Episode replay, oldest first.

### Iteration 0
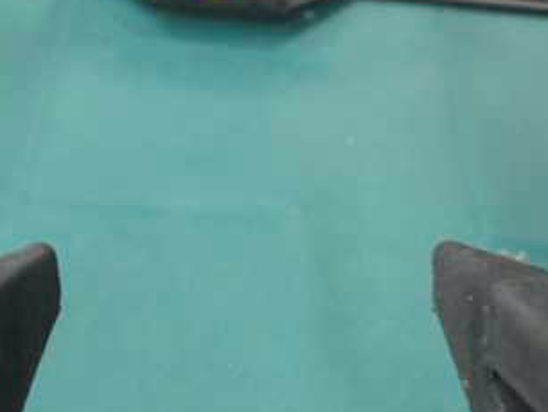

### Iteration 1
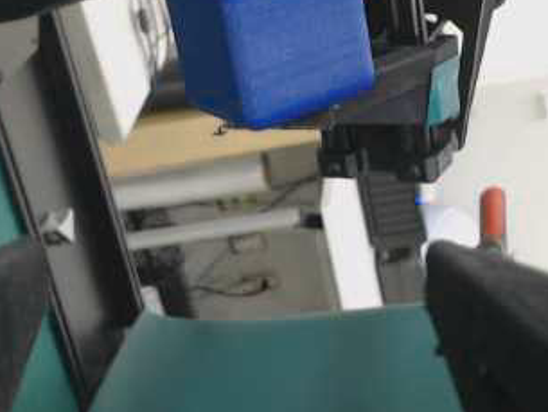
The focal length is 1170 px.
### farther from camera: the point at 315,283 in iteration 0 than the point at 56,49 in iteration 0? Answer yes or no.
No

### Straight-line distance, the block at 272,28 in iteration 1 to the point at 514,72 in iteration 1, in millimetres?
2214 mm

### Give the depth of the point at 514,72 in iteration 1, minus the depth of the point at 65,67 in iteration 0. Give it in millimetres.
1769 mm

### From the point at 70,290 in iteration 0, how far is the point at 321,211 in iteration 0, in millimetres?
140 mm

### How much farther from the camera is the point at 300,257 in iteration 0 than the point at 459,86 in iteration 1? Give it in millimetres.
181 mm

